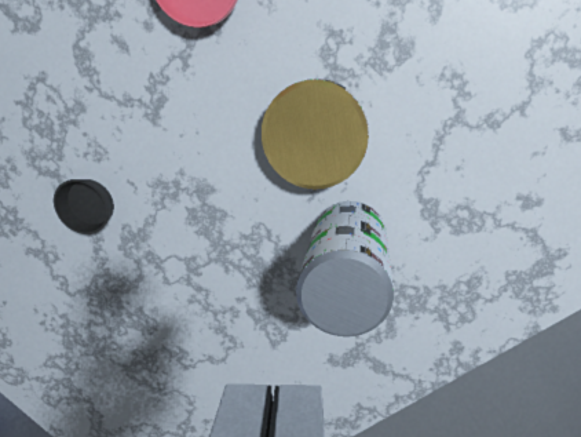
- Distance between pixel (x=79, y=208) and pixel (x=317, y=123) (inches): 9.8
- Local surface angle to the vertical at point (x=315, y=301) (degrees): 90
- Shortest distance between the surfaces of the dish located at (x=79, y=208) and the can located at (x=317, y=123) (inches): 6.2
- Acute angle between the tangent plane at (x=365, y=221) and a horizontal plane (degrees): 90
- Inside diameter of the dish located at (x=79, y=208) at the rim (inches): 1.9
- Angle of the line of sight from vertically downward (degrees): 21
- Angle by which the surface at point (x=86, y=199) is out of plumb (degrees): 90
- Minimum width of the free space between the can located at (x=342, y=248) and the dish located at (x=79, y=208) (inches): 7.4
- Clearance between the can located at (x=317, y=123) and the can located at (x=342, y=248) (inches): 0.8
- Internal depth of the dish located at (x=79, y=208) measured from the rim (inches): 0.5
